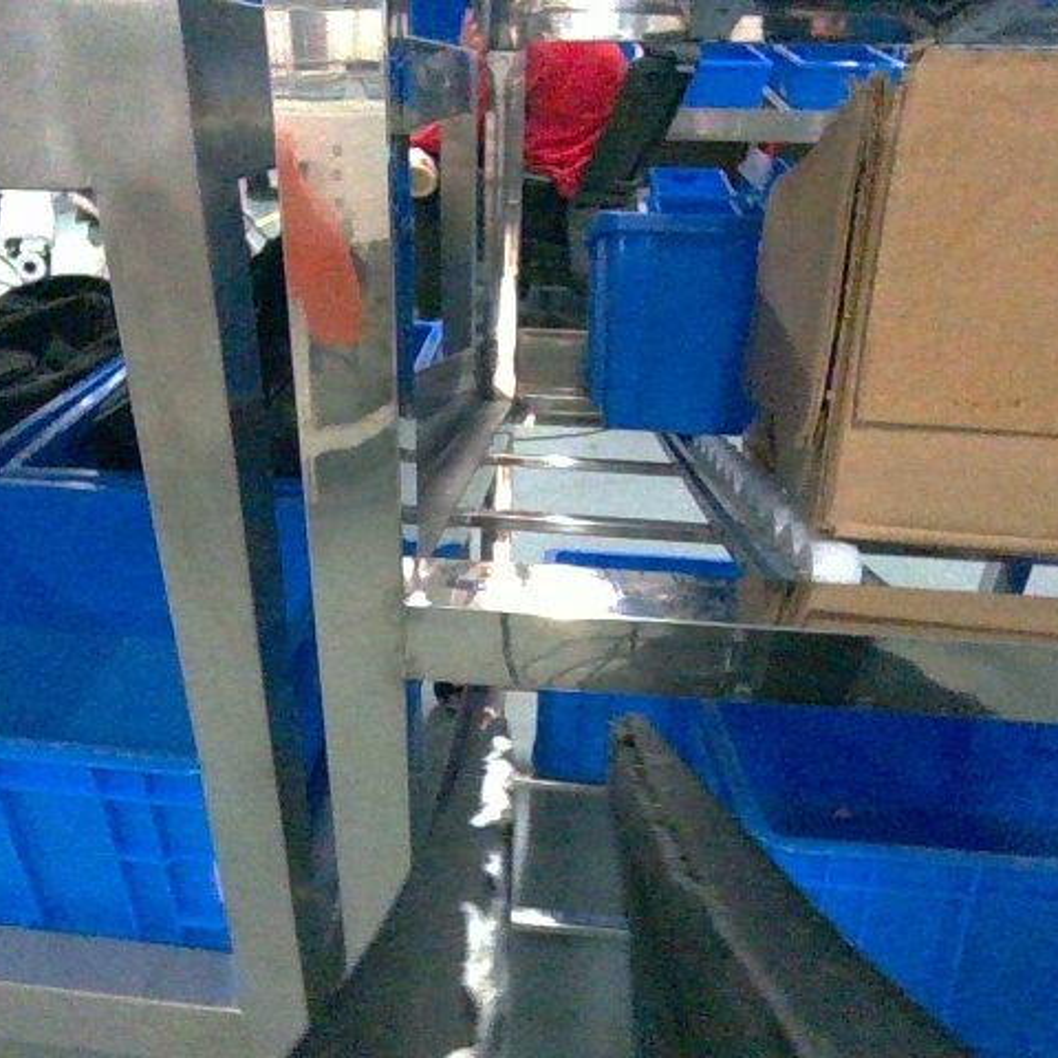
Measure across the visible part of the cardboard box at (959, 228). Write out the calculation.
Physical size ~ 20.8 cm
Edges: (959, 49), (959, 547)
Apparent size = 547 - 49 = 498 px
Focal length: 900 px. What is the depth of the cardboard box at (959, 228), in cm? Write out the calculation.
Depth = focal length * physical size / apparent size = 900 * 20.8 / 498 = 37.6 cm
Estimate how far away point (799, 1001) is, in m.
0.062
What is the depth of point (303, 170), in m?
0.272
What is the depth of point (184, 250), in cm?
29.7
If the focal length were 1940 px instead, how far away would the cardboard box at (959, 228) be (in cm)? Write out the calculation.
Depth = focal length * physical size / apparent size = 1940 * 20.8 / 498 = 81.0 cm
